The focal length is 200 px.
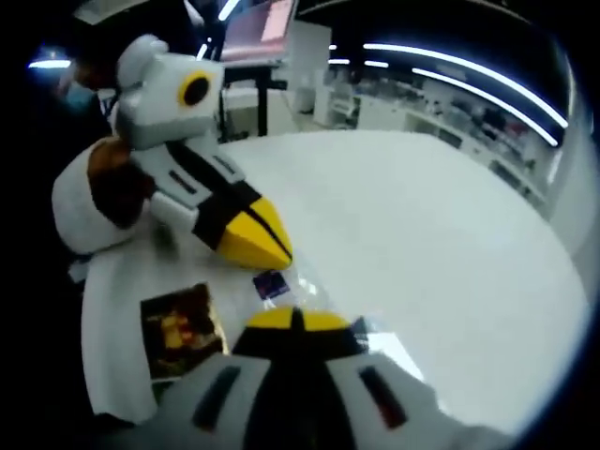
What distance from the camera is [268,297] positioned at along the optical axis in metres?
0.134

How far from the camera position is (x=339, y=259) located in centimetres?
16.5

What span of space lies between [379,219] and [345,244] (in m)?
0.061

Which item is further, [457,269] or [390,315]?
[457,269]

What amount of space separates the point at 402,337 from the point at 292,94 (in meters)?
2.006

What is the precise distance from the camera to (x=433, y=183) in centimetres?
30.4

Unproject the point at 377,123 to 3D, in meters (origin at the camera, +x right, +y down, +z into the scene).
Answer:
(1.085, -1.378, 2.312)

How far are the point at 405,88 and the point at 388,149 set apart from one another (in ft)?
14.922

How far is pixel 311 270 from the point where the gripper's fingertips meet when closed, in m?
0.032

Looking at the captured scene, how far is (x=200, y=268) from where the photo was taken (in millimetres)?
147

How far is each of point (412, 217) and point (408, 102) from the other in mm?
4717

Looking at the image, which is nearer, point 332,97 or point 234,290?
point 234,290

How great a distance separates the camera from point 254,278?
145 millimetres

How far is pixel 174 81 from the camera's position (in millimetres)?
78

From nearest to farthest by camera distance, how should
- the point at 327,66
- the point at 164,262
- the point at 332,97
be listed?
the point at 164,262 < the point at 332,97 < the point at 327,66

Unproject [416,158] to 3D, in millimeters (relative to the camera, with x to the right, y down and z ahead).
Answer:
(288, -156, 400)

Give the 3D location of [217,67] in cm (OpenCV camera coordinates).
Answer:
(-5.8, -11.2, 10.0)

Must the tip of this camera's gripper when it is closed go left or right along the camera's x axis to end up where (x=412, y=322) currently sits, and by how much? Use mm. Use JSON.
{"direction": "right", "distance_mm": 76}

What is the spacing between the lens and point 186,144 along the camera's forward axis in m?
0.130

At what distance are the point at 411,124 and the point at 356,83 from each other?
258.7cm

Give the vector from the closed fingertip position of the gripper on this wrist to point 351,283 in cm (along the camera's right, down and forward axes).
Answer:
(3.0, -0.7, 1.9)

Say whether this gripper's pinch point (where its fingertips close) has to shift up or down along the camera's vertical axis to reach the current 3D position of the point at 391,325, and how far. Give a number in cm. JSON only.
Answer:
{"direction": "down", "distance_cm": 1.9}

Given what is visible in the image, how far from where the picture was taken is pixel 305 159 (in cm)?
32.0

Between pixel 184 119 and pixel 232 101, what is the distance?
67.56 inches

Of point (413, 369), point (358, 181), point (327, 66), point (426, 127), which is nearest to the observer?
point (413, 369)

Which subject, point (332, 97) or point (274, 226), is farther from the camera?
point (332, 97)

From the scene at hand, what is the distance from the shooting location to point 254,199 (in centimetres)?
14.4
